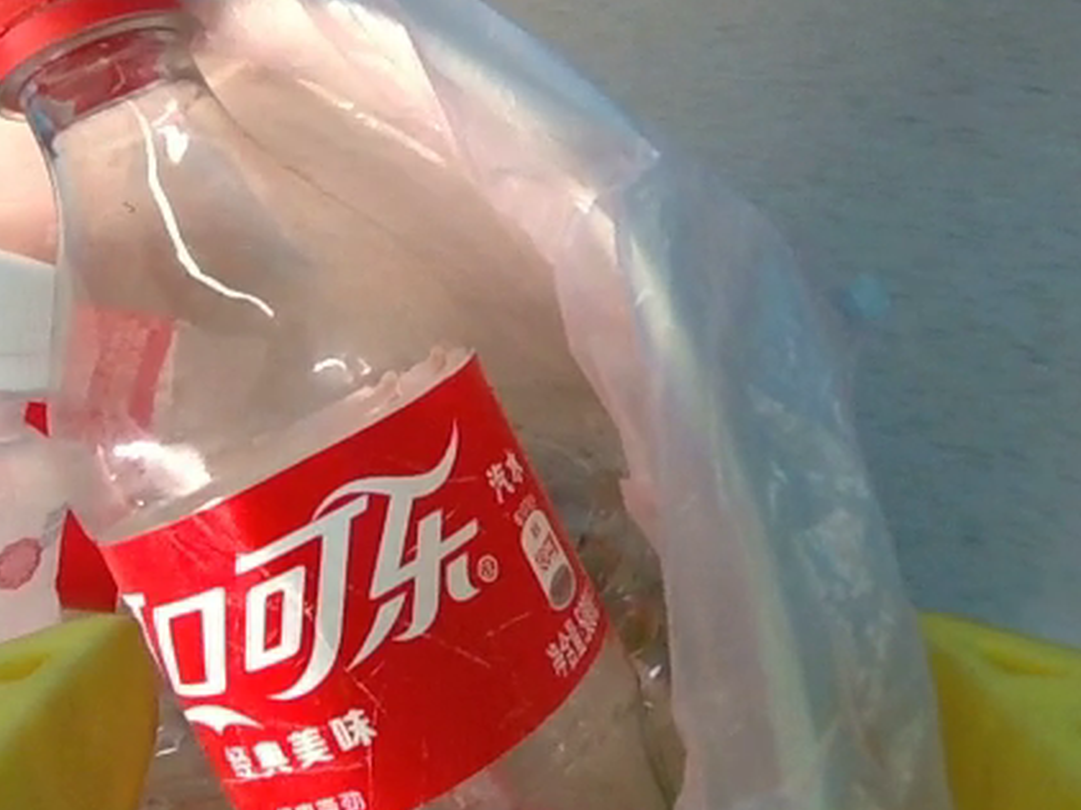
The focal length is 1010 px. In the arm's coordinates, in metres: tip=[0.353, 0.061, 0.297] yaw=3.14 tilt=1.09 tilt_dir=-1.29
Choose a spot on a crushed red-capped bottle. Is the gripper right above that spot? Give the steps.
Crushed red-capped bottle: pixel (318, 513)
Going straight down, the gripper lands at: (593, 702)
Offset right in the image ≈ -0.018 m
Offset up in the image ≈ 0.017 m
Image right, in the arm's axes = (cos(yaw), sin(yaw)) = (cos(3.14), sin(3.14)) = (-1.000, 0.002)
Image up, in the arm's axes = (-sin(yaw), cos(yaw)) = (-0.002, -1.000)
Move = offset right × image right + offset up × image up = -0.018 × (-1.000, 0.002) + 0.017 × (-0.002, -1.000) = (0.018, -0.017) m
Target = tip + move = (0.353, 0.061) + (0.018, -0.017) = (0.371, 0.044) m
Length of the move = √(0.018² + (-0.017)²) = 0.025 m
Lined up (within 0.02 m)? 0.025 ≥ 0.02, so no
